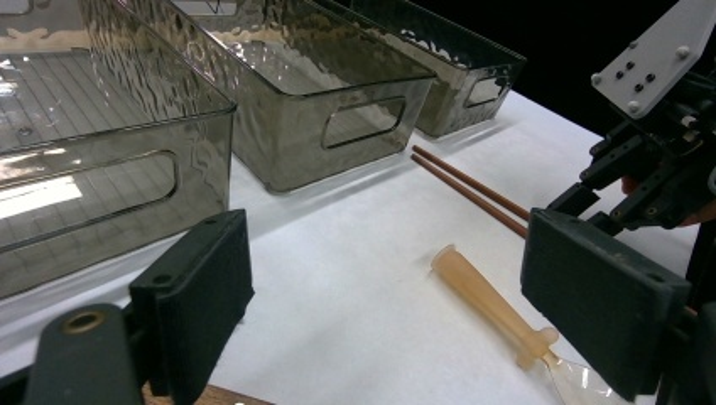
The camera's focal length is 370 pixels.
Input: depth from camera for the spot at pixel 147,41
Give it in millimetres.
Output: Roughly 240 millimetres from the viewpoint.
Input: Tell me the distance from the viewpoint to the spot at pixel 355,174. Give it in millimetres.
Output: The spot at pixel 355,174 sits about 301 millimetres away.
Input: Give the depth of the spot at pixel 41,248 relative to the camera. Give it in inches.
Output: The depth is 6.2 inches.
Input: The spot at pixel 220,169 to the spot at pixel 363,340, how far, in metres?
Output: About 0.120 metres.
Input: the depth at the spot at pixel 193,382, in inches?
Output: Its depth is about 2.7 inches.
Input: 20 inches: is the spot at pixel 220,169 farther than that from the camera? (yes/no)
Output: No
